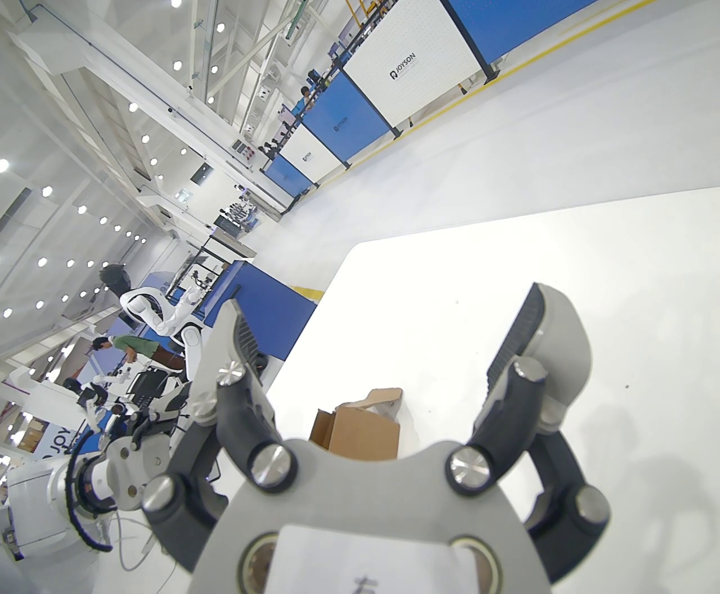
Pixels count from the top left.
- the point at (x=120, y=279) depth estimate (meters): 2.20
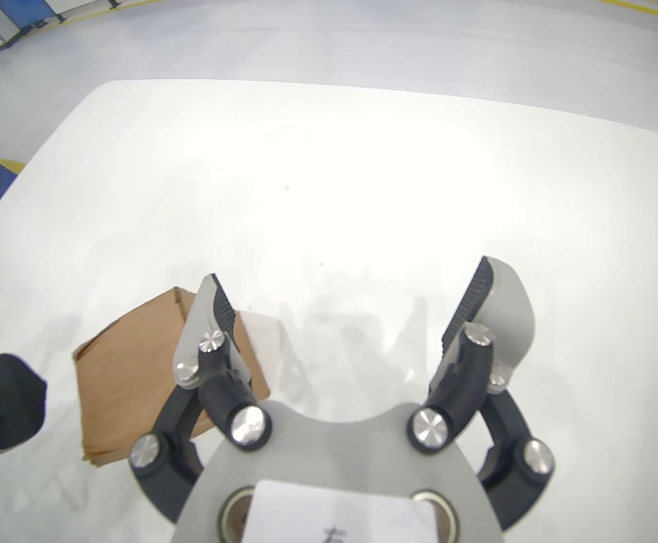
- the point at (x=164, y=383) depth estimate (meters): 0.13
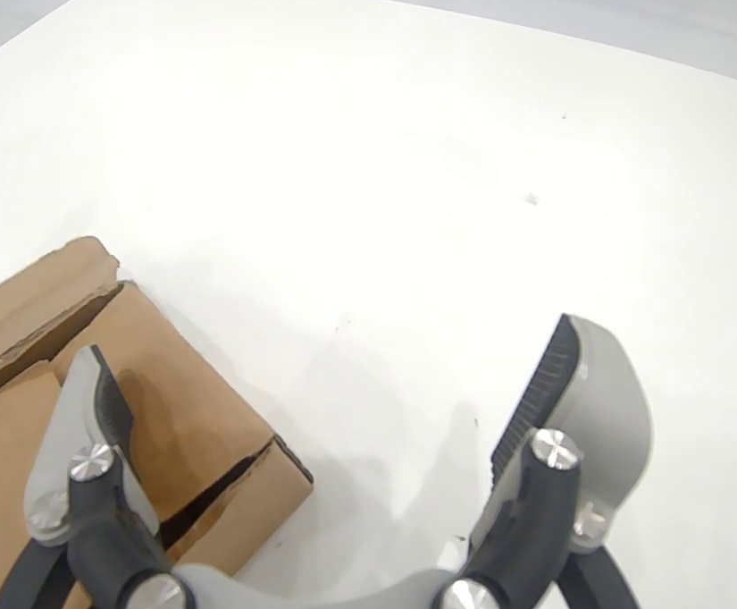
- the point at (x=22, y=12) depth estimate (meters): 1.92
